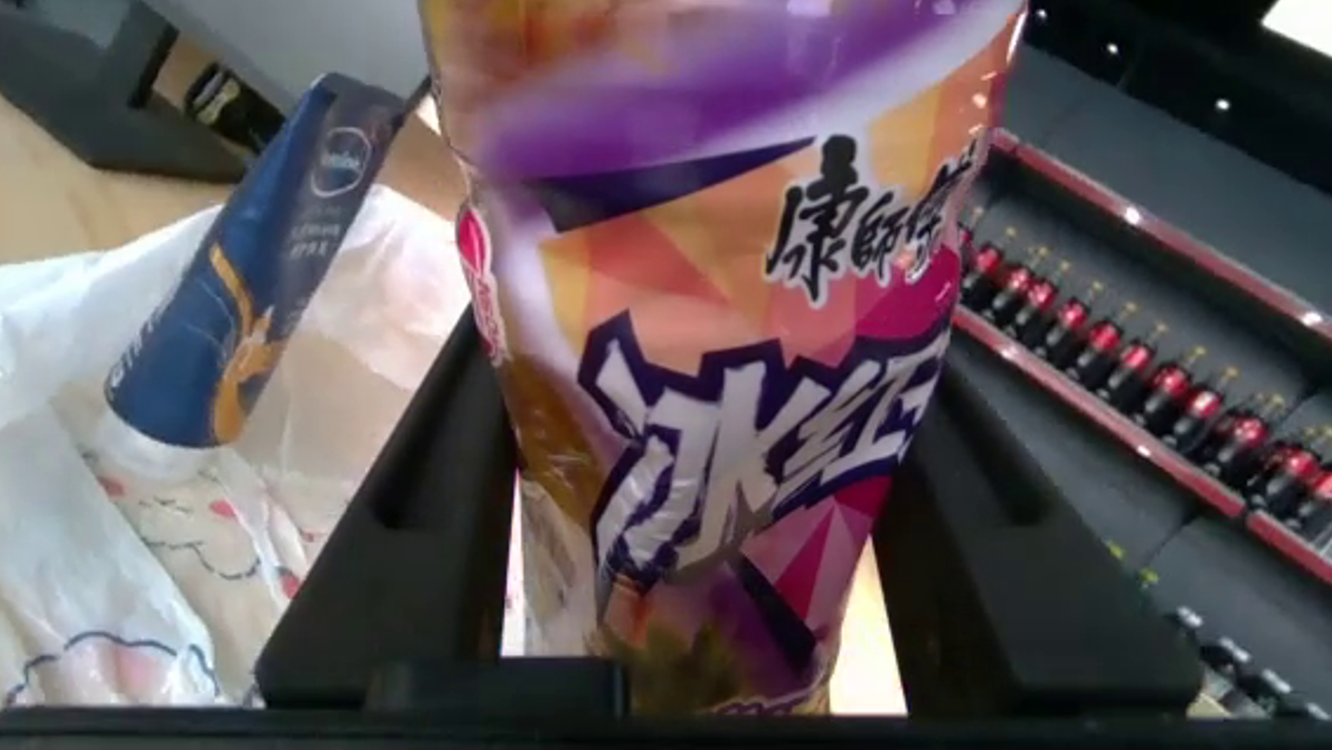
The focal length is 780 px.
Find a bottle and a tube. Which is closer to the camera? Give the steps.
Bottle: pixel (724, 303), depth ≈ 6.8 cm
Tube: pixel (265, 279), depth ≈ 30.5 cm
Comparison: 6.8 < 30.5
Closer: bottle
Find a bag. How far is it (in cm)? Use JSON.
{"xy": [17, 491], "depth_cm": 27.7}
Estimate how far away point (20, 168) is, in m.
0.509
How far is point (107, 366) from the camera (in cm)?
32.4
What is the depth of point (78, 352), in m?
0.310
